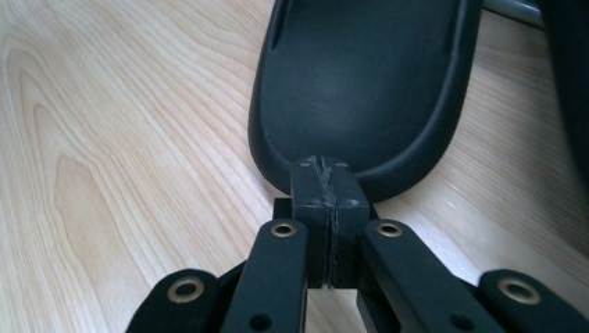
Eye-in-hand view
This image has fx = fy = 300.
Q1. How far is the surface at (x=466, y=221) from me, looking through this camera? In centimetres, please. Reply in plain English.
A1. Somewhere near 11.7 centimeters.

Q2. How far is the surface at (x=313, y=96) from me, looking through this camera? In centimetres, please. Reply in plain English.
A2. Somewhere near 12.4 centimeters.

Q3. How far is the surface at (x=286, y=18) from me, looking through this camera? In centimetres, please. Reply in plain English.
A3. Somewhere near 15.1 centimeters.

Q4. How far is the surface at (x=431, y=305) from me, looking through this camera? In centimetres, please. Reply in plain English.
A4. Somewhere near 5.0 centimeters.

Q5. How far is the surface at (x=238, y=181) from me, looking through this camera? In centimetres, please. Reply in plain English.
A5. Somewhere near 14.4 centimeters.

